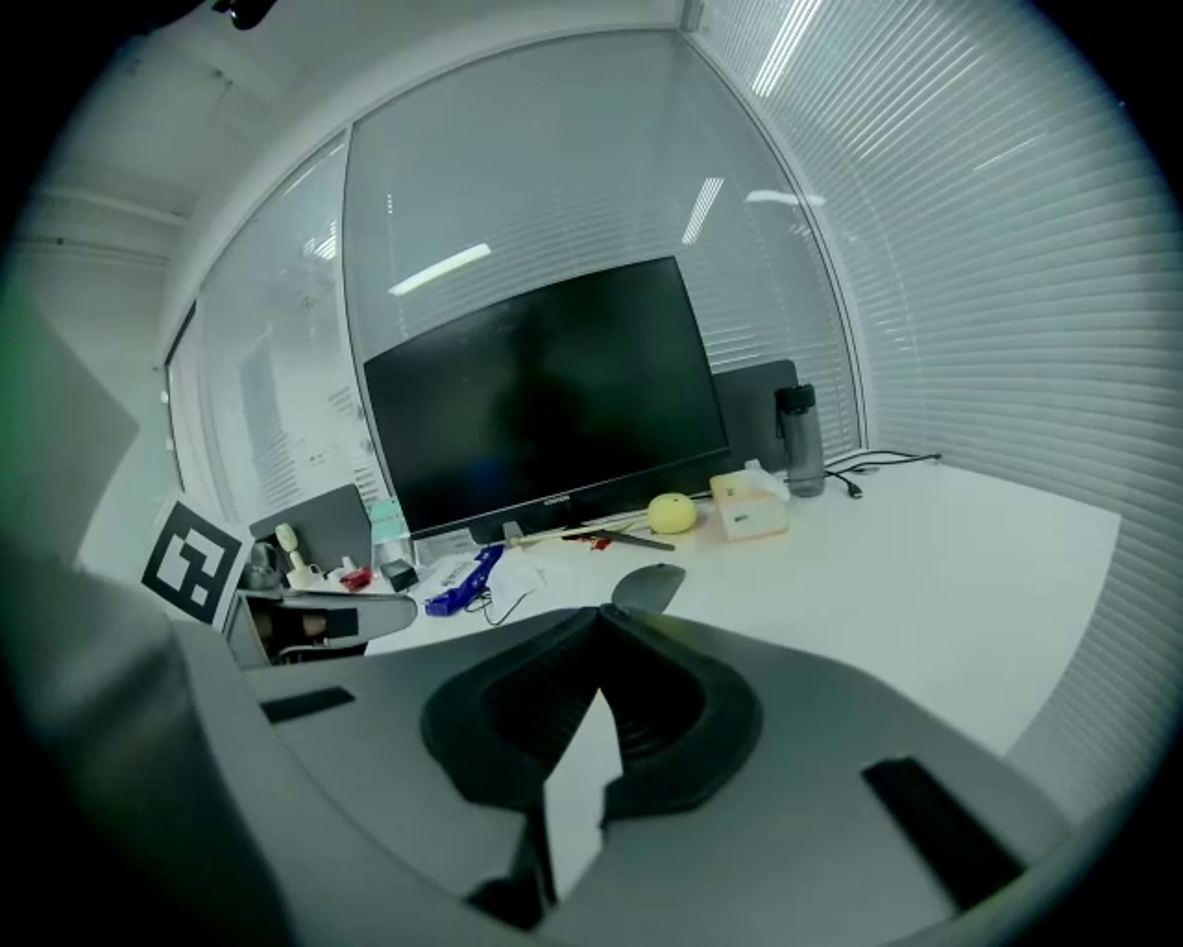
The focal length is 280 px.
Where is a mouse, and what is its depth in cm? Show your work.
Position in the image: (647, 585)
Edge pixels: (619, 581), (678, 591)
Size in pixels = sqrt((678 - 619)^2 + (591 - 581)^2) = 60 px
Real size: about 7.7 cm
Depth = focal length * real size / size in pixels = 280 * 7.7 / 60 = 35.9 cm
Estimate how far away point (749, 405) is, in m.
0.53
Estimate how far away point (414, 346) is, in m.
0.43
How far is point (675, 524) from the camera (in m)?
0.45
